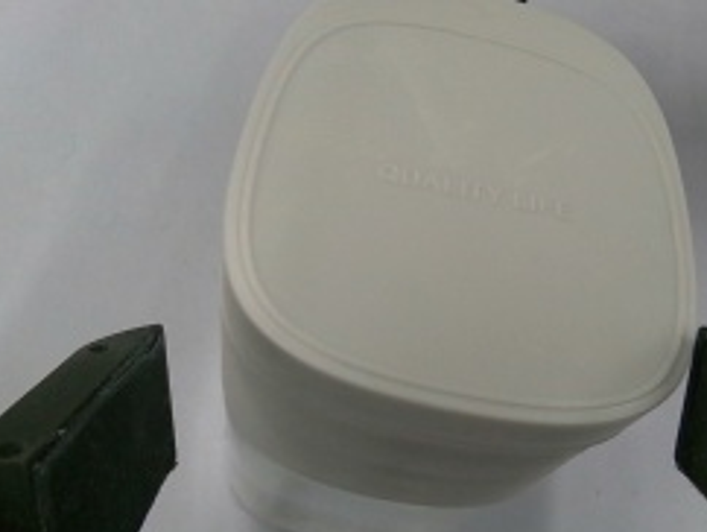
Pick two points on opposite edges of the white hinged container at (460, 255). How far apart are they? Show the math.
True size ≈ 6.9 cm
Opposite edges: (226, 273), (690, 273)
Size in the image = 690 − 226 = 464 px
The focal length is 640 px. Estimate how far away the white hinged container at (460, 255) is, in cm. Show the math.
Distance = focal length × true size ÷ size in the image = 640 × 6.9 ÷ 464 = 9.5 cm
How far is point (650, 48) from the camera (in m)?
0.314
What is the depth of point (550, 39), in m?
0.113
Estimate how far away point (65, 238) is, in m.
0.212
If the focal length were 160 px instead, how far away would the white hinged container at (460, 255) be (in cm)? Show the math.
Distance = focal length × true size ÷ size in the image = 160 × 6.9 ÷ 464 = 2.4 cm
